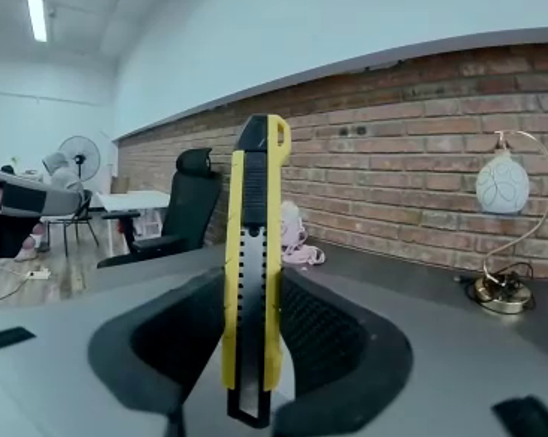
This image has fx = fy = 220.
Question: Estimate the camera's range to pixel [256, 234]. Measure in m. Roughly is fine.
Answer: 0.1 metres

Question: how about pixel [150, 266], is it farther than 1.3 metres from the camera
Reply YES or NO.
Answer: NO

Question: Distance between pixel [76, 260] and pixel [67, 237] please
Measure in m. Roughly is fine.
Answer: 0.7 metres

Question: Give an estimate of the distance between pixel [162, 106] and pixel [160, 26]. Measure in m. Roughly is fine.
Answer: 1.1 metres

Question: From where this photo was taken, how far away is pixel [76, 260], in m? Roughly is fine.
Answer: 1.9 metres

